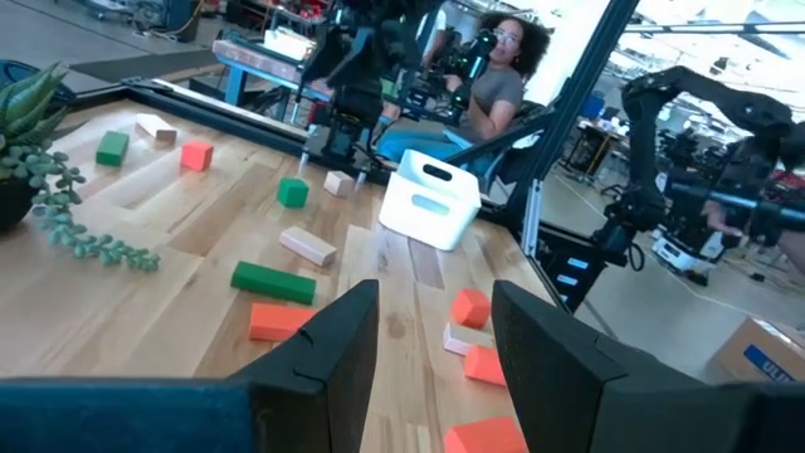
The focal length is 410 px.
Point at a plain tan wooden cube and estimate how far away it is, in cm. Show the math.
Location: (297, 239)
Edges: (283, 232), (332, 259)
Size in the image = √((332 - 283)² + (259 - 232)²) = 56 px
Physical size ≈ 6.3 cm
Distance = focal length · physical size / size in the image = 410 · 6.3 / 56 = 46.1 cm
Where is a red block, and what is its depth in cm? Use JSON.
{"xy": [196, 150], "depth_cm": 54.4}
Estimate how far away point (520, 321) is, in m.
0.09
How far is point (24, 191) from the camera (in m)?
0.31
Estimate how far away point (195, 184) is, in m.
0.51
